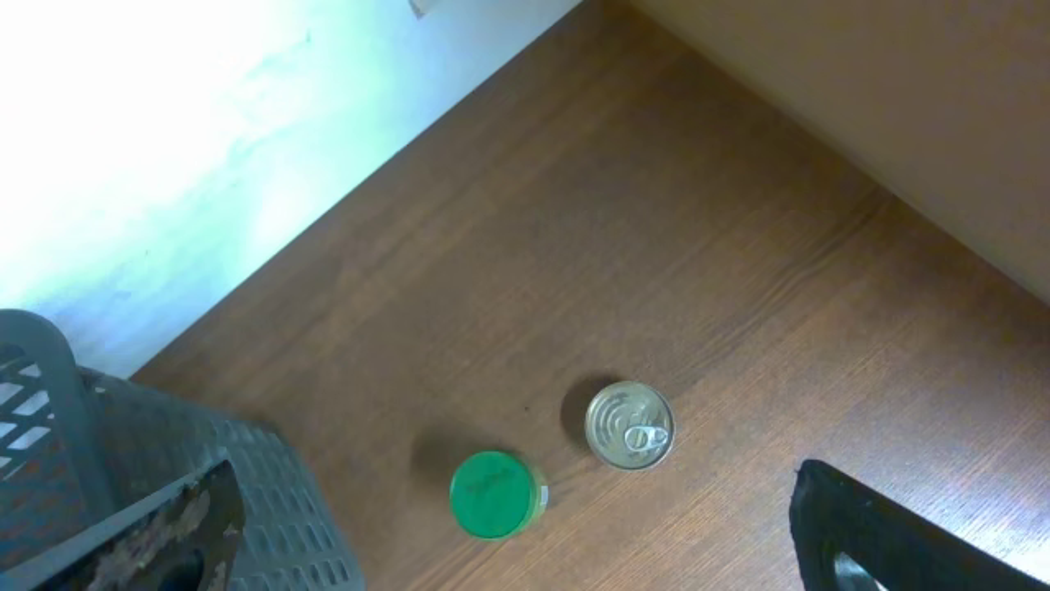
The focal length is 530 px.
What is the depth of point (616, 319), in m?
0.520
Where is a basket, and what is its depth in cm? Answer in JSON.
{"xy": [104, 437], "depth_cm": 29.6}
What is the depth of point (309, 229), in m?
0.635
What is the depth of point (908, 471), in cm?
42.9
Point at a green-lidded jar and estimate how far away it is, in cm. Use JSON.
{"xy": [497, 494], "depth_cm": 41.2}
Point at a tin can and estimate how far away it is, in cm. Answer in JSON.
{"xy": [629, 424], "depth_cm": 45.7}
